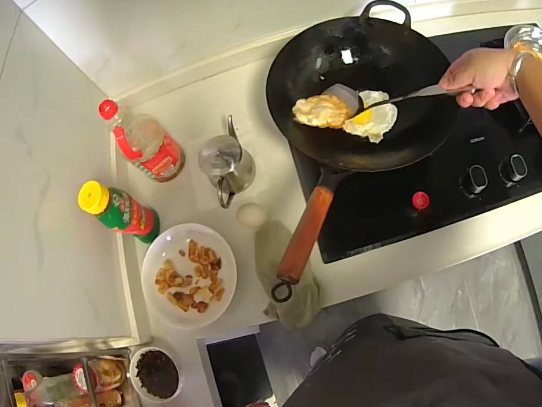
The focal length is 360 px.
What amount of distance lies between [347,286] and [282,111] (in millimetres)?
337

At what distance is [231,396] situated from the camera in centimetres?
131.9

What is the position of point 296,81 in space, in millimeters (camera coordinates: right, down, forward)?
(48, -235, 673)

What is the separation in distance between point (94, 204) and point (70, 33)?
1.369 ft

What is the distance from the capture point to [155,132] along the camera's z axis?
0.686 meters

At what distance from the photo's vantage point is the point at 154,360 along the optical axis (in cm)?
65.5

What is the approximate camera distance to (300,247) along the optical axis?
47.6 centimetres

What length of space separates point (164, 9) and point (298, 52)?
0.306 meters

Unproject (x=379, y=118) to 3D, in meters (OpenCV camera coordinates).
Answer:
(0.207, -0.165, 0.666)

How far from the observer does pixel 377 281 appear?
0.640 m

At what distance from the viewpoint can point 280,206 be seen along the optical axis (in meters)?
0.720

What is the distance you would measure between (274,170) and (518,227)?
0.546 metres

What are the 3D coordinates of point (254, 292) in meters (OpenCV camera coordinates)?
(-0.032, 0.170, 0.684)

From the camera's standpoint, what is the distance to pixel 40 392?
582 mm

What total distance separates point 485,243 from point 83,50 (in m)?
0.972

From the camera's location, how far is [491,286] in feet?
4.252

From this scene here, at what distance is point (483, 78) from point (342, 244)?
2.165 feet

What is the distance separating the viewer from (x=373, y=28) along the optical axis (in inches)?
25.65
